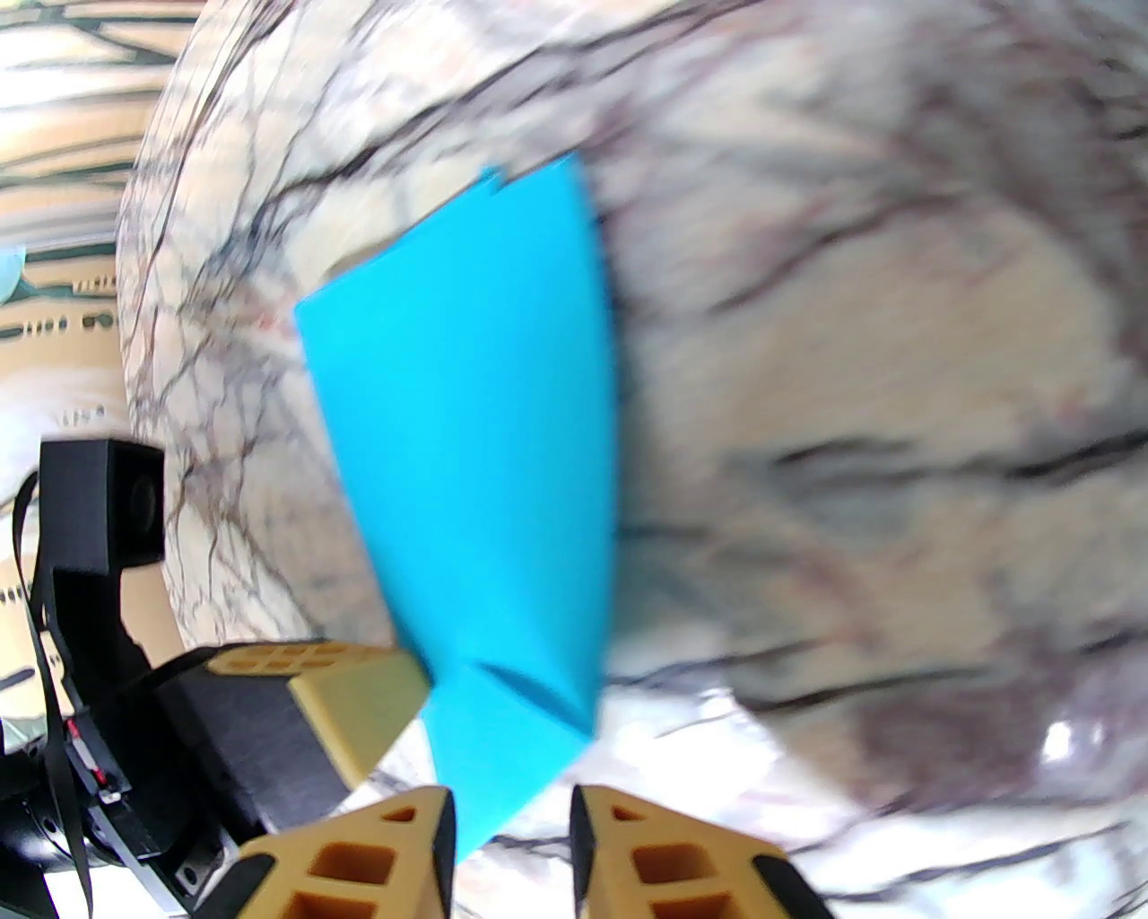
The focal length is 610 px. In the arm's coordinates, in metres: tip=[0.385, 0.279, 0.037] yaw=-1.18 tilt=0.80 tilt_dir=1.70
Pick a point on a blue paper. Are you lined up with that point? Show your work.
Blue paper: at (460, 359)
Spot straight below the gripper: (647, 680)
Error right in the picture ~ -0.052 m
Error up in the picture ~ 0.058 m
Picture right, in the arm's axes = (cos(yaw), sin(yaw)) = (cos(-1.18), sin(-1.18)) = (0.381, -0.925)
Picture up, in the arm's axes = (-sin(yaw), cos(yaw)) = (0.925, 0.381)
Move = error right * picture right + error up * picture up = -0.052 * (0.381, -0.925) + 0.058 * (0.925, 0.381) = (0.034, 0.070) m
Target = tip + move = (0.385, 0.279) + (0.034, 0.070) = (0.419, 0.349) m
Length of the move = sqrt(0.034**2 + 0.070**2) = 0.078 m
Lined up (within 0.02 m)? 0.078 >= 0.02, so no
